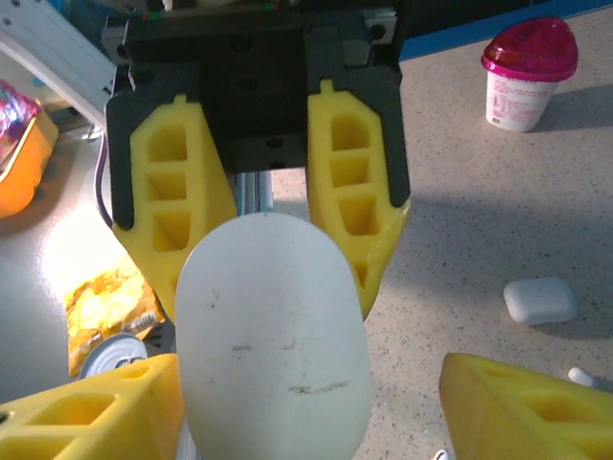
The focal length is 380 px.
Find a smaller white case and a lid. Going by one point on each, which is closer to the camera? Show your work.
Smaller white case: pixel (539, 301), depth ≈ 35.1 cm
Lid: pixel (534, 50), depth ≈ 41.5 cm
Depths: 35.1 < 41.5
Closer: smaller white case
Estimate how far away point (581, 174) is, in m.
0.437
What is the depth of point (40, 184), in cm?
65.7
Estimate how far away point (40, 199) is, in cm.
63.5
